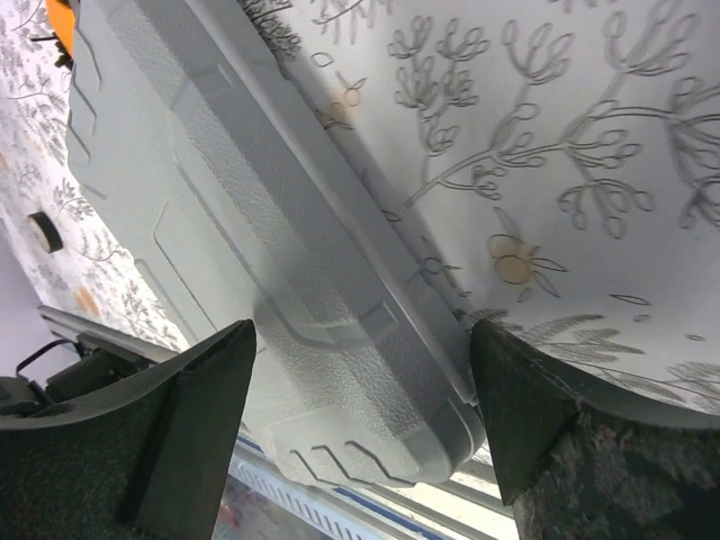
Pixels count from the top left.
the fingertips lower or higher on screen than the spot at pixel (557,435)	Higher.
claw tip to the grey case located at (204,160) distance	7.5 cm.
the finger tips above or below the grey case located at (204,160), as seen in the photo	Below.
